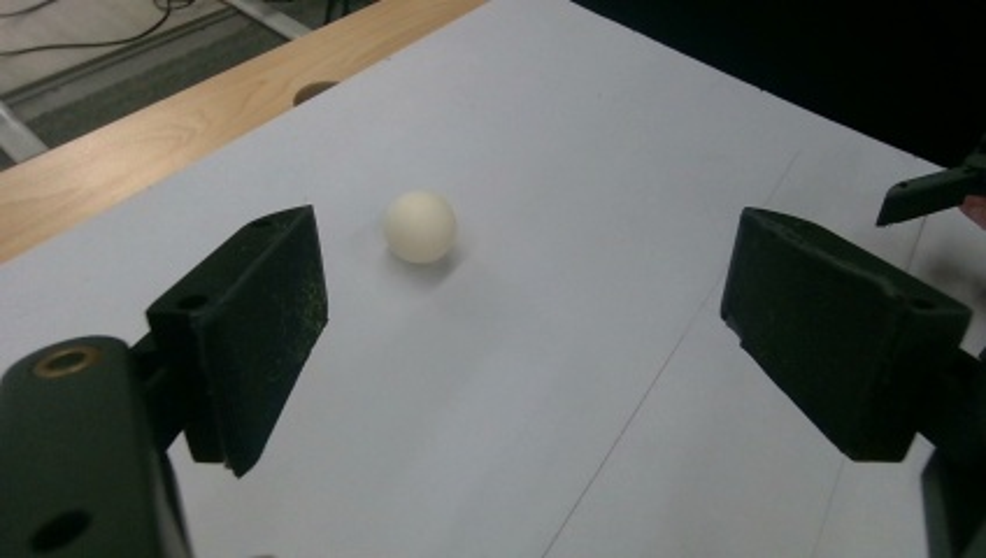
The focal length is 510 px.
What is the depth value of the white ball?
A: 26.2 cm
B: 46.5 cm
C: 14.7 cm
A
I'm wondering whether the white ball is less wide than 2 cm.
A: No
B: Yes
A
